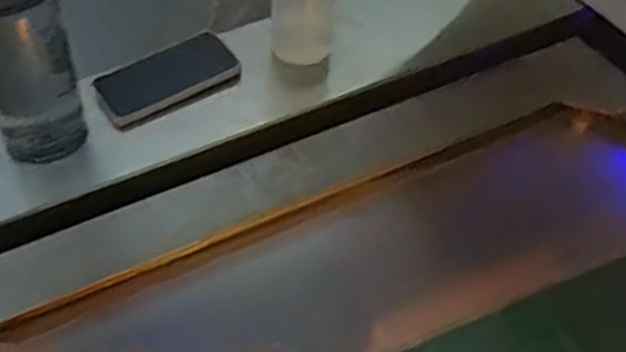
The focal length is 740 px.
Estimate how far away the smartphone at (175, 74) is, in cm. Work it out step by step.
Edges: (101, 109), (230, 49)
Physical span across the line of sight ≈ 16.0 cm
Apparent span = √((230 - 101)² + (109 - 49)²) = 142 px
Distance = focal length × physical span / apparent span = 740 × 16.0 / 142 = 83.4 cm
